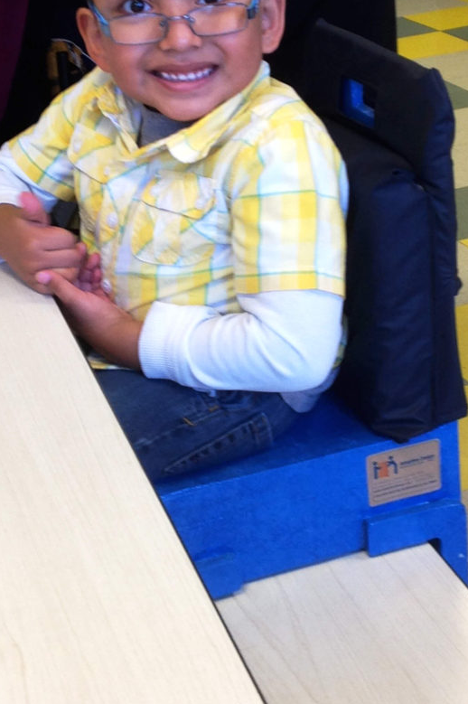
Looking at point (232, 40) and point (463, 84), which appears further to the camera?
point (463, 84)

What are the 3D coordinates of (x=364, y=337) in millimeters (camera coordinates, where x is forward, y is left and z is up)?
(1146, -132, 15)

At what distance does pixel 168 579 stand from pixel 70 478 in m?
0.12

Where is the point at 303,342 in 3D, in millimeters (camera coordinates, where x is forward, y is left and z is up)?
(1035, -63, 8)

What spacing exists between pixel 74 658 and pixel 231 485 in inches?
23.3

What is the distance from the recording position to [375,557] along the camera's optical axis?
127 cm

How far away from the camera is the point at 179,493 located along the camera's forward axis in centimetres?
113

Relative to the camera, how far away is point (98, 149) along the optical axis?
4.01 feet

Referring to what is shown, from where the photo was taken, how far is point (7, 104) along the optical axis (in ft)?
5.71

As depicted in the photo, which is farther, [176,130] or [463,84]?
[463,84]

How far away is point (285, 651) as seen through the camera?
1183mm

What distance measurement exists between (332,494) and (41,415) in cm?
49

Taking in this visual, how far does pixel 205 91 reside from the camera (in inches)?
43.6

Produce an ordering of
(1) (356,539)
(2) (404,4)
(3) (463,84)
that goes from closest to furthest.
(1) (356,539), (3) (463,84), (2) (404,4)

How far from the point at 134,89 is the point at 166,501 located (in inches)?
16.5

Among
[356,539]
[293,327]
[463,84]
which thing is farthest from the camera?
[463,84]

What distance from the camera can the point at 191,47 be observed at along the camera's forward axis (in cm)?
107

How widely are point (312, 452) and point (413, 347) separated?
150mm

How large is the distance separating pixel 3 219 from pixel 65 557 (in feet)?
1.73

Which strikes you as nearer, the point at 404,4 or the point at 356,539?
the point at 356,539

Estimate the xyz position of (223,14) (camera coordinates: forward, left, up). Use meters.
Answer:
(1.08, 0.01, 0.33)

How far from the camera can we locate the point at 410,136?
3.56ft

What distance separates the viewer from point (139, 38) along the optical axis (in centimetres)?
110
